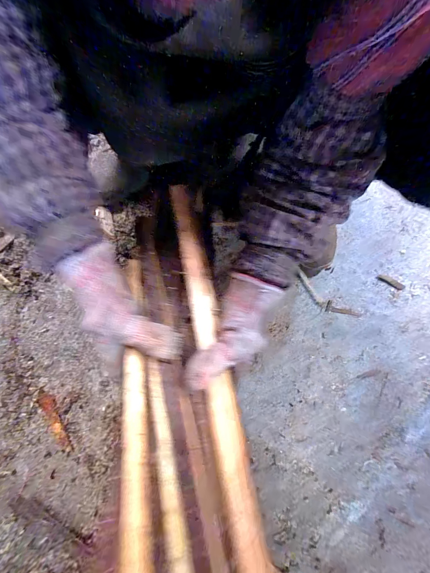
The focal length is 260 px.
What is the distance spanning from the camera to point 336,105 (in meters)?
0.203

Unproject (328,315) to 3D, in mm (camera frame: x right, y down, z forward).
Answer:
(195, 49, 440)

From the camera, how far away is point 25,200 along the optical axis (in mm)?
216

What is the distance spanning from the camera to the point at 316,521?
38.6 cm

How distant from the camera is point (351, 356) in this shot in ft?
1.412

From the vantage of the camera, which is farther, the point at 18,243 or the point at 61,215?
the point at 18,243

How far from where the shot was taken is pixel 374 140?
0.217 metres

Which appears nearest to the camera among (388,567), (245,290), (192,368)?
(192,368)

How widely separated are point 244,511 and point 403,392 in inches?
13.62

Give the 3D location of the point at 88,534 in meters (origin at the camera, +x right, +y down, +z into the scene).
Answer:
(-0.187, 0.367, 0.379)

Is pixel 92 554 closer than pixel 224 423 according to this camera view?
No

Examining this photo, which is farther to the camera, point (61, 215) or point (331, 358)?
point (331, 358)

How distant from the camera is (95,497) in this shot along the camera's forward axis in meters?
0.390

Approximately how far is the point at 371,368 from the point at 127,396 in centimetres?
39.3

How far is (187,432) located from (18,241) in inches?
16.60

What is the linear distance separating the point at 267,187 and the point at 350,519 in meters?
0.491

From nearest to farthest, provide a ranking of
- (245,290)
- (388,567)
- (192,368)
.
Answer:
(192,368) → (245,290) → (388,567)

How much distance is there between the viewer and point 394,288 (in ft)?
1.482

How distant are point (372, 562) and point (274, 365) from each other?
12.05 inches

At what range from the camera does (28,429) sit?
39.9cm

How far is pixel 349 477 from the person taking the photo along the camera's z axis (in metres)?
0.395

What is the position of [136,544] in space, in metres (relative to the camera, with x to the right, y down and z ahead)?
(-0.058, 0.190, 0.189)

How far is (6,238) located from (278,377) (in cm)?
50.4
